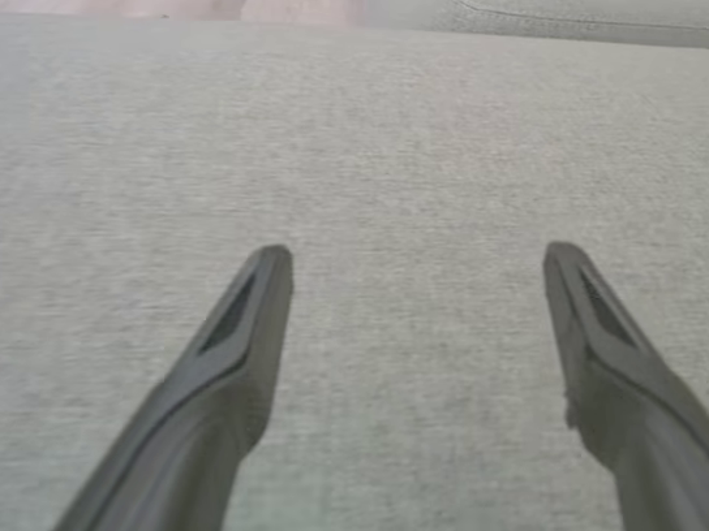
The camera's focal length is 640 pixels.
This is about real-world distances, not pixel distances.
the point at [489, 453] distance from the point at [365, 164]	4.5 in.
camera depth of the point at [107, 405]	6.0 in.
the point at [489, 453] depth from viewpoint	5.6 in.
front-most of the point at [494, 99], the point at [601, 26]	The point at [494, 99].
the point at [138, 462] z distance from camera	2.8 in.
